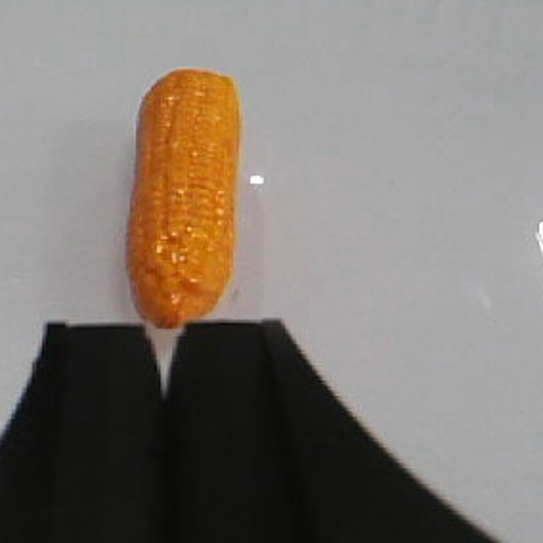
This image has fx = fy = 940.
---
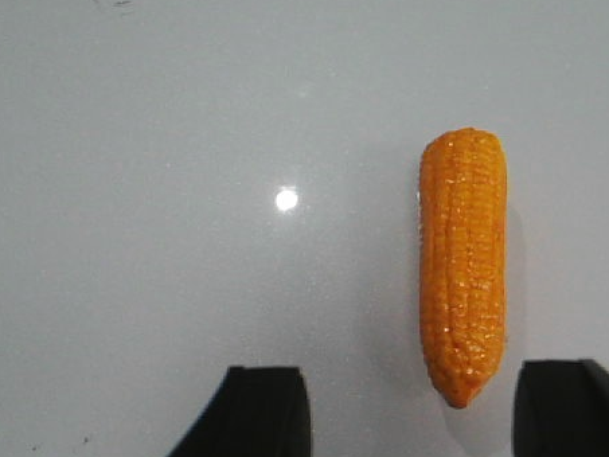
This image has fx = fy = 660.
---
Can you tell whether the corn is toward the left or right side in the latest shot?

right

